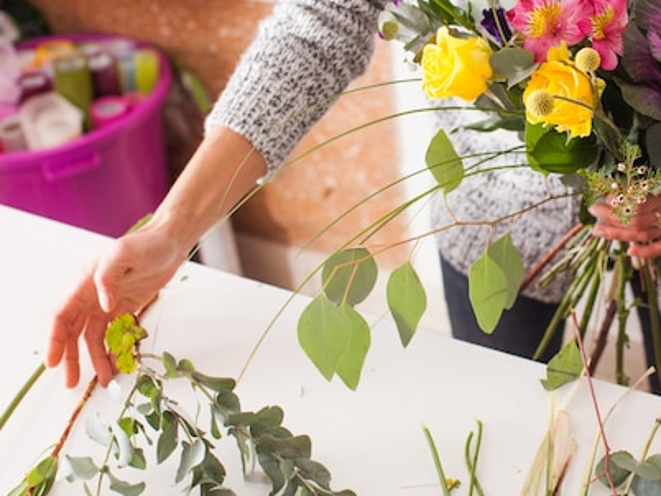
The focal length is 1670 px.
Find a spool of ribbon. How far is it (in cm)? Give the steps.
Position in the image: (50, 120)
Opposite edges: (22, 122), (81, 119)
Size in pixels = √((81 − 22)² + (122 − 119)²) = 59 px
Physical size ≈ 9.6 cm
Distance from the camera = focal length × physical size / size in pixels = 1670 × 9.6 / 59 = 271.7 cm
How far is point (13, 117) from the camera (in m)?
2.708
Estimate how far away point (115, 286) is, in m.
1.628
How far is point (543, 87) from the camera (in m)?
1.427
